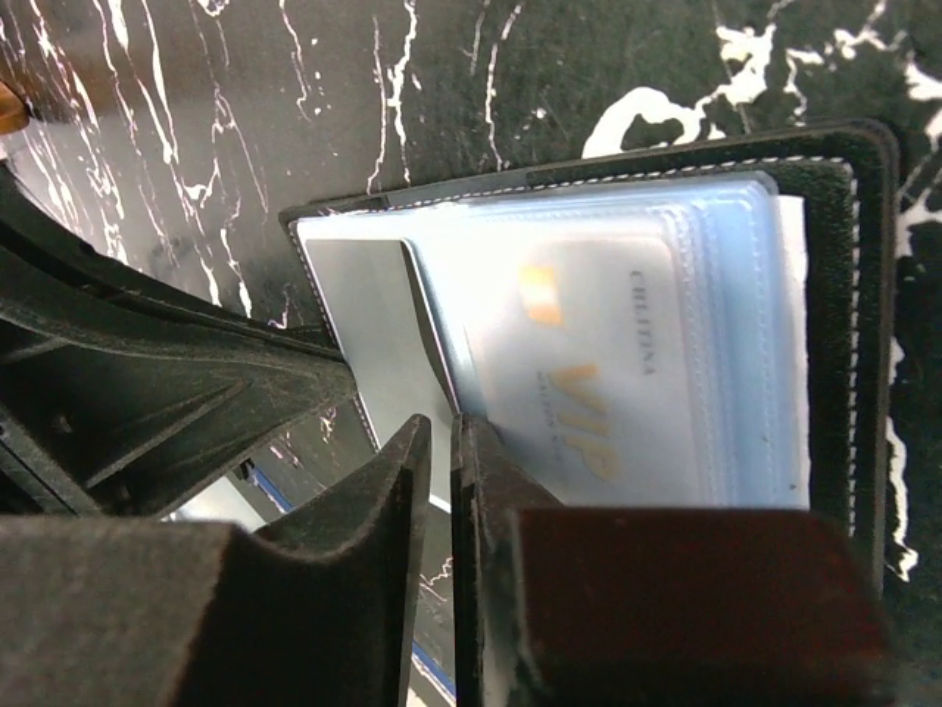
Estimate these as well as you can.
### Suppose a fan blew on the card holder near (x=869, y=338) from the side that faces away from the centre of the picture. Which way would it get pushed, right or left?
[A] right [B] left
B

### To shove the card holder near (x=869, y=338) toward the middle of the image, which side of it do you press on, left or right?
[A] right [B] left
A

